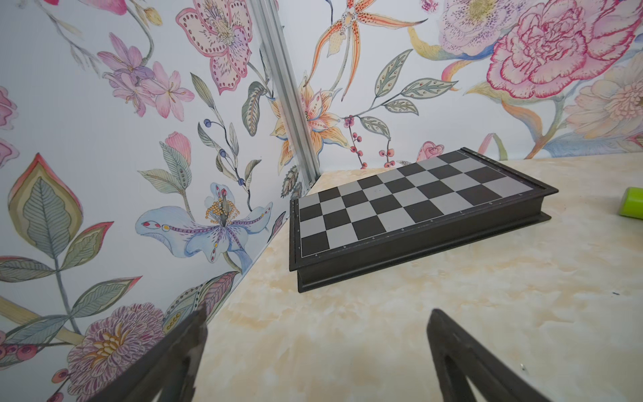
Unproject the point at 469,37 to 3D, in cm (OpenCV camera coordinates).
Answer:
(23.7, -23.3, 35.4)

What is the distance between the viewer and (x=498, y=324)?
0.634 ft

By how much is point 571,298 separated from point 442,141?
31.1 cm

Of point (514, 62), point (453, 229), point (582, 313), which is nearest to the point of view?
point (582, 313)

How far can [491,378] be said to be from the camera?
6.3 centimetres

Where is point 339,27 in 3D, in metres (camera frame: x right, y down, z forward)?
(0.039, -0.291, 0.415)

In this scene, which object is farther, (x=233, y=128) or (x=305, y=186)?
(x=305, y=186)

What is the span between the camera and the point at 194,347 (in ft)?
0.286

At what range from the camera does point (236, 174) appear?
1.341ft

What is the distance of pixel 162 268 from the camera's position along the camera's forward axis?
30.1 cm

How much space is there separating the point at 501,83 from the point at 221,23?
0.473 metres

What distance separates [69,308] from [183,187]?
0.536 feet

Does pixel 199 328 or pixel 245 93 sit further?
pixel 245 93

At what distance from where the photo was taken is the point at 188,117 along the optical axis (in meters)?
0.332

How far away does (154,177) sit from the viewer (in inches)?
11.53

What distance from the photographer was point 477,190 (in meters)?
0.287

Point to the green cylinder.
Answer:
[634, 208]

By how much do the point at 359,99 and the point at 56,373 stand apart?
0.546m
